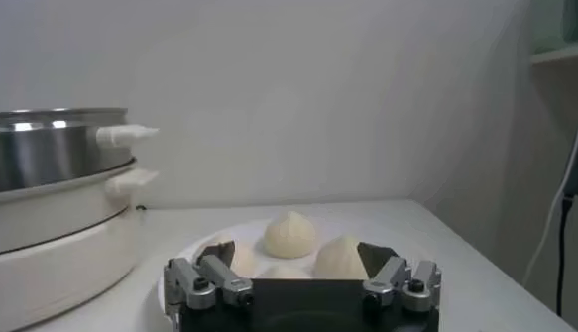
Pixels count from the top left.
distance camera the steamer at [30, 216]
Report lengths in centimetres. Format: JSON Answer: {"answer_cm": 30.2}
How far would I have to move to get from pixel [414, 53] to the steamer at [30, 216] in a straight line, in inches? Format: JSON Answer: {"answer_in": 25.9}
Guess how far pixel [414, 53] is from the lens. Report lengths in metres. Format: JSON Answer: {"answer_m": 0.650}
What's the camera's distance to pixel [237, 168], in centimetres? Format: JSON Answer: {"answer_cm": 69.6}
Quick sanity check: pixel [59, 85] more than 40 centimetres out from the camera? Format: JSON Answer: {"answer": true}
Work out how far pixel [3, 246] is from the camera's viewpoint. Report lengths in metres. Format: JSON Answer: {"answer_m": 0.292}
